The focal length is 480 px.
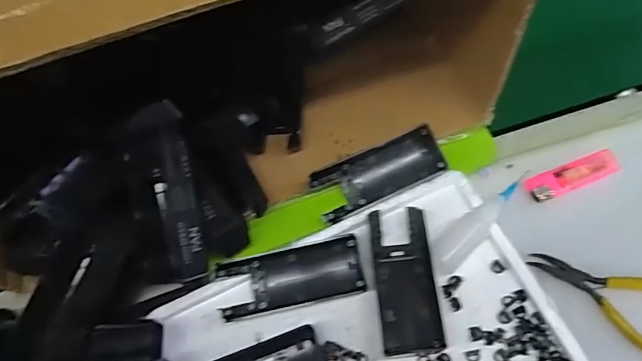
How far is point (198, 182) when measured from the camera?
36.5 centimetres

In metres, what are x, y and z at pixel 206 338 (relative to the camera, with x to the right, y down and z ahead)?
(-0.085, 0.117, 0.357)

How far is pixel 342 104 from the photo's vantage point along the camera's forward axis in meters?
0.441

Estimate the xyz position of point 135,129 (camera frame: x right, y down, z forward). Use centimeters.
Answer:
(-13.4, -3.7, 35.6)

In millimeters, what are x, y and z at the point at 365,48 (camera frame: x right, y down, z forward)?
(40, -119, 434)

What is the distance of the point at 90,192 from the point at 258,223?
12.5 centimetres

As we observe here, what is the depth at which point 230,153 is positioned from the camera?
0.380 m

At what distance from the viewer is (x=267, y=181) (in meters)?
0.415

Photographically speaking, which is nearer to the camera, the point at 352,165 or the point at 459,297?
the point at 459,297

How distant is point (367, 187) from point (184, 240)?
0.155m

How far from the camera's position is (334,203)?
39.9 centimetres

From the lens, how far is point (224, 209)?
1.196 ft

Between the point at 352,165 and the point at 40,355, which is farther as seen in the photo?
the point at 352,165

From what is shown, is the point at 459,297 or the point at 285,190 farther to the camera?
the point at 285,190

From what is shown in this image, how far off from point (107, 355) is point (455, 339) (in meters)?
0.240

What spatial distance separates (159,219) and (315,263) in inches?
4.90

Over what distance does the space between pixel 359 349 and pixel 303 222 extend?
4.31 inches

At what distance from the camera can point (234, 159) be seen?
0.380m

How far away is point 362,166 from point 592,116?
0.219 metres

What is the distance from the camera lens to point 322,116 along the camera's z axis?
0.439m

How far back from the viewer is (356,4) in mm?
422
